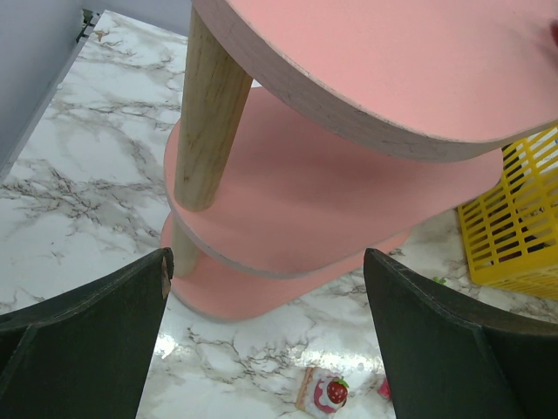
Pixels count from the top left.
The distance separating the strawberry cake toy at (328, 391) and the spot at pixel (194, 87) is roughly 0.32 m.
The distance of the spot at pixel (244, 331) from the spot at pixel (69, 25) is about 0.55 m.
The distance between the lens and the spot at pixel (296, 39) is 0.10 m.
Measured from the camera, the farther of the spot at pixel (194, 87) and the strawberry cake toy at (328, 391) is the strawberry cake toy at (328, 391).
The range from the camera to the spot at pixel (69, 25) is 0.54 m.
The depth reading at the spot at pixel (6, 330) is 0.06 m.
